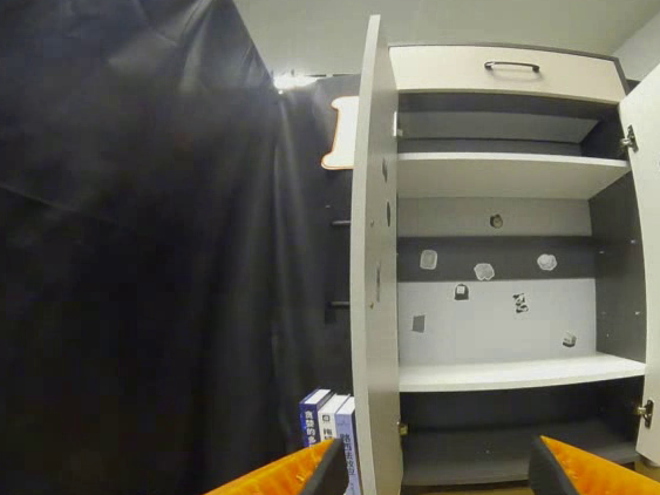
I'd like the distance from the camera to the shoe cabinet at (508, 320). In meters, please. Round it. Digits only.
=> 0.81
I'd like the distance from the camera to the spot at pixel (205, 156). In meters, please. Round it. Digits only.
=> 0.78
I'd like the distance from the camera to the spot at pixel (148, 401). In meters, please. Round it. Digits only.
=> 0.57
